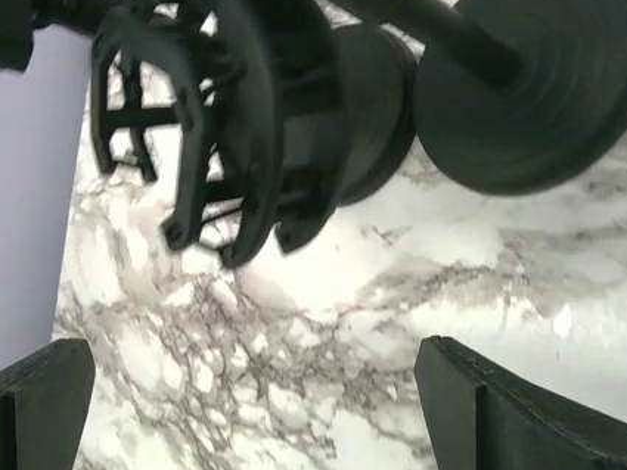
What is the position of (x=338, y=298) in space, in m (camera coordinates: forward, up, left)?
(0.352, -0.039, -0.015)

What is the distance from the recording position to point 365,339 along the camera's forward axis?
0.333 m

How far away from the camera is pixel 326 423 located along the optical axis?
1.131 ft

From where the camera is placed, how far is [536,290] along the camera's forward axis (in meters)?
0.271

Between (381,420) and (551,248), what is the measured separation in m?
0.129

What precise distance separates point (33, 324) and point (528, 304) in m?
0.580

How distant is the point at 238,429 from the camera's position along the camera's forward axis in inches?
15.65

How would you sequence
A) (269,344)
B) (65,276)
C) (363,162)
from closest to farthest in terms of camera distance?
(363,162) → (269,344) → (65,276)

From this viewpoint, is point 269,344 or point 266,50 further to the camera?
point 269,344

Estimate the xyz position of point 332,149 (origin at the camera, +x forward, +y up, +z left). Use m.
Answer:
(0.166, 0.024, -0.005)

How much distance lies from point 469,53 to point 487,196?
2.96 inches

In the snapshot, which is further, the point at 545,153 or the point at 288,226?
the point at 545,153

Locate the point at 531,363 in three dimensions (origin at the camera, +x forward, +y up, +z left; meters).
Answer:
(0.268, -0.059, -0.100)

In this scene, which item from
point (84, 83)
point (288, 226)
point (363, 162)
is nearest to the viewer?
point (288, 226)

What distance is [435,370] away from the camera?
0.133m

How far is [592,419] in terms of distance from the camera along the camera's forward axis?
89 mm

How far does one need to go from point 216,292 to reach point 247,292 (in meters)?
0.036

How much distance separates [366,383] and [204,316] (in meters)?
0.163

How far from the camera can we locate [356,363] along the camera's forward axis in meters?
0.336

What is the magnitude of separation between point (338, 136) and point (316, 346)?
21.8 cm

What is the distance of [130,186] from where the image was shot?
1.794 ft

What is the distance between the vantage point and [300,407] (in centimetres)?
36.1

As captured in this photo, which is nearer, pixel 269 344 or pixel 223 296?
pixel 269 344
